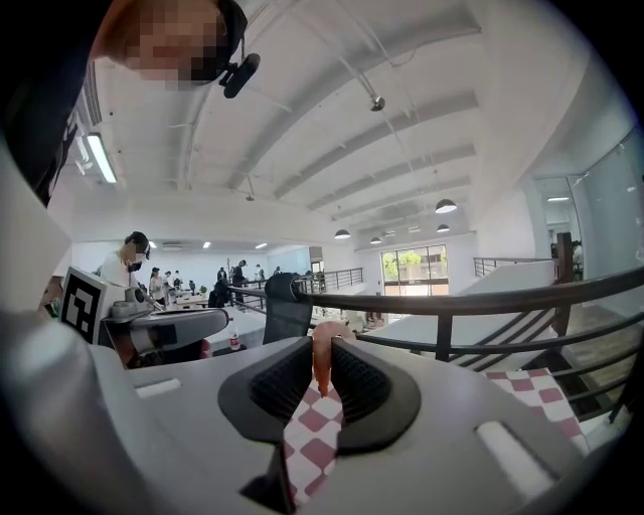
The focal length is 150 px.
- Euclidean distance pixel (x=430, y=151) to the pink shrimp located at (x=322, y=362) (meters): 4.4
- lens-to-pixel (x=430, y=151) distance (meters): 2.6
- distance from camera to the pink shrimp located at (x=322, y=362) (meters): 0.1
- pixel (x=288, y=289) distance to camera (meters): 0.8
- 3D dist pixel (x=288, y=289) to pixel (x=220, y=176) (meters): 3.6
